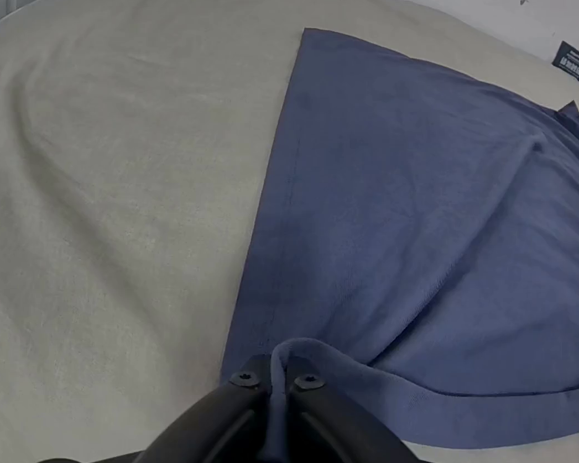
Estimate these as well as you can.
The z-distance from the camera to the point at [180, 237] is 7.0 in.
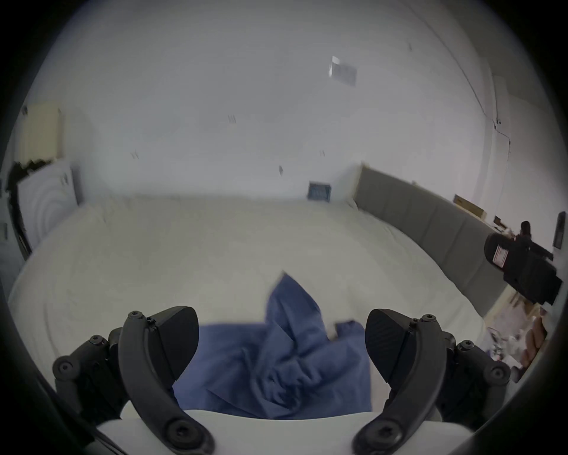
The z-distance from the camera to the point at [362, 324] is 13.5 in.
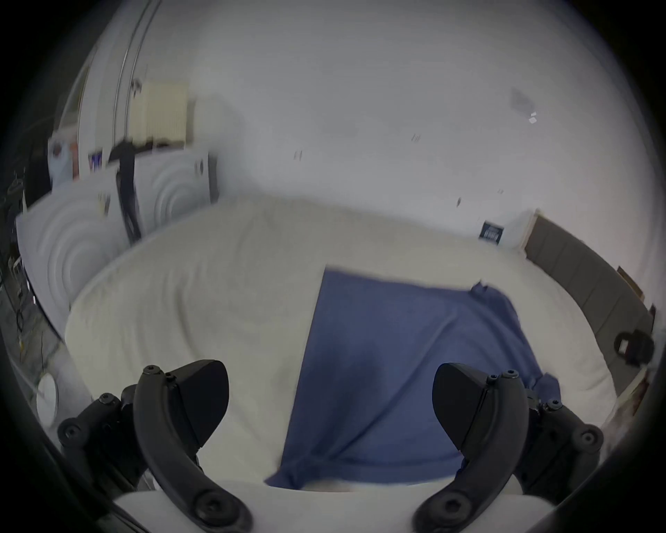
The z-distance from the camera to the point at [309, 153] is 39.8 in.
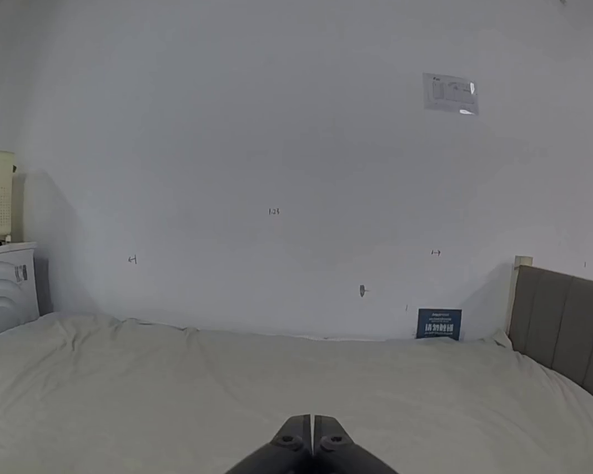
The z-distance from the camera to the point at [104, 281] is 51.3 in.
